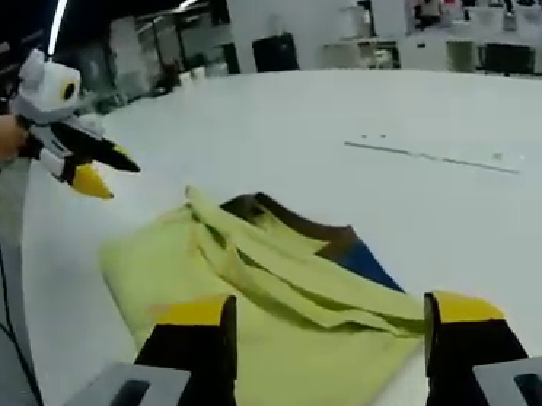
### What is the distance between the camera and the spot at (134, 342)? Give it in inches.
Close to 10 inches.

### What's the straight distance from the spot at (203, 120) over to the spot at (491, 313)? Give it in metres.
0.88 metres or so.

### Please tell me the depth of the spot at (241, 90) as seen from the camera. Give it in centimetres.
Roughly 113 centimetres from the viewpoint.

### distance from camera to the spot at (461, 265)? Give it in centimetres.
Close to 23 centimetres.

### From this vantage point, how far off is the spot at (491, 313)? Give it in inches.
Estimated at 3 inches.

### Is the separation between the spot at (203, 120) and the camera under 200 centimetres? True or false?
true

